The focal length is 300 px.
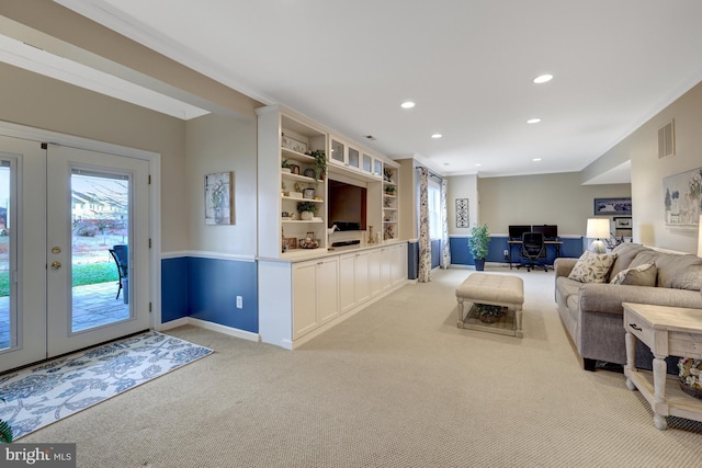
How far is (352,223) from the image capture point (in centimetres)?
461

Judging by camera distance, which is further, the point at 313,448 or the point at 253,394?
the point at 253,394

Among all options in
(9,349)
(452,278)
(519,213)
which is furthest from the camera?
(519,213)

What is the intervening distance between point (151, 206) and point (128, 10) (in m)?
2.14

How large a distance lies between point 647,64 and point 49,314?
5.54 meters

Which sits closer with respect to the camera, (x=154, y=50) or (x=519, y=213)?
(x=154, y=50)

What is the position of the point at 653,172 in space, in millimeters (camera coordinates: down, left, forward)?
(-732, -3599, 3615)

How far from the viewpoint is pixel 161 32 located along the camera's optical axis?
204 cm

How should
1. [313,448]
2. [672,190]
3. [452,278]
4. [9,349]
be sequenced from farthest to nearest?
[452,278] → [672,190] → [9,349] → [313,448]

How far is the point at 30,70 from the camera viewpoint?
2529mm

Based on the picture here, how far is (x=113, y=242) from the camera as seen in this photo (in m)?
3.18

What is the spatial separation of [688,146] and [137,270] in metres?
5.71

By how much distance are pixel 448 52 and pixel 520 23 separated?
1.61 feet

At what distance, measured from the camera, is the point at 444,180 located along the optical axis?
8133 millimetres

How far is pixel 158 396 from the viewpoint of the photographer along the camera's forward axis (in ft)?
7.12

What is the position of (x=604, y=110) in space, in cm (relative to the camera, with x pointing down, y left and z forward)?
(-144, -295, 352)

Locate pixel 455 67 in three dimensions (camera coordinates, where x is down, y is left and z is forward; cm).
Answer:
(-139, -87, 252)

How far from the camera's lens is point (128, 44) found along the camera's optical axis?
2035 millimetres

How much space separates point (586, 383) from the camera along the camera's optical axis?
230 centimetres

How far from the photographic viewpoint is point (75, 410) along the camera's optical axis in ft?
6.57

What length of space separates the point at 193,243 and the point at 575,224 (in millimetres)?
8643

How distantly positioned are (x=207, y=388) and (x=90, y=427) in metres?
0.67
